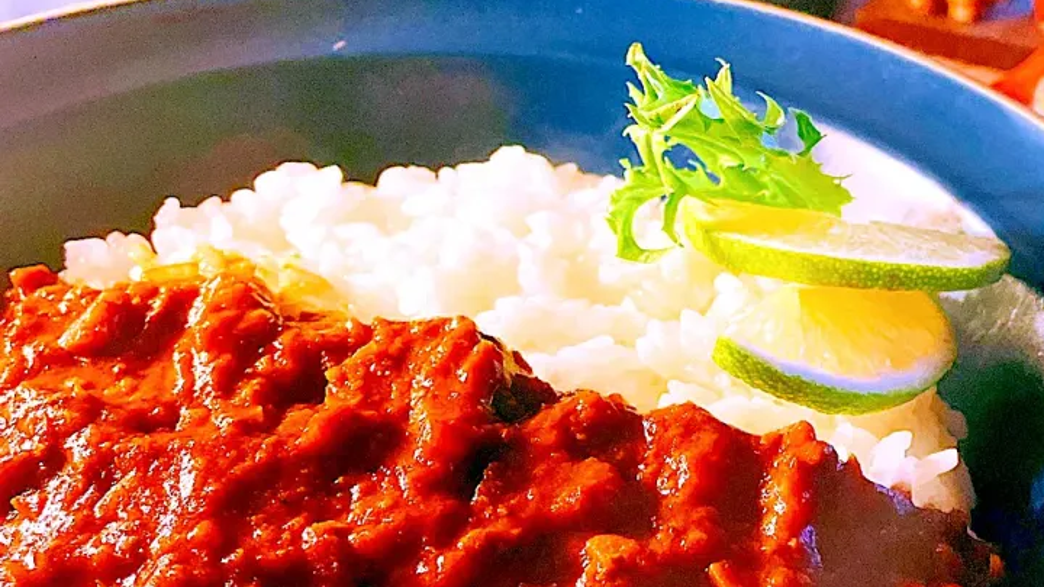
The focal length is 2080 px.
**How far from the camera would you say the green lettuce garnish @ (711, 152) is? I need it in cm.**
31.5 cm

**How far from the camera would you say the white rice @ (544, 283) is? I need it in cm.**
33.8 cm

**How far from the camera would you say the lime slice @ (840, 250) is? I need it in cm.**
29.9 cm

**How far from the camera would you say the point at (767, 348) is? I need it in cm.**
30.2 cm

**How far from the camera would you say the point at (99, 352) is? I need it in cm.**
29.0 cm

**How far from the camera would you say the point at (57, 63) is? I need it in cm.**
34.3 cm

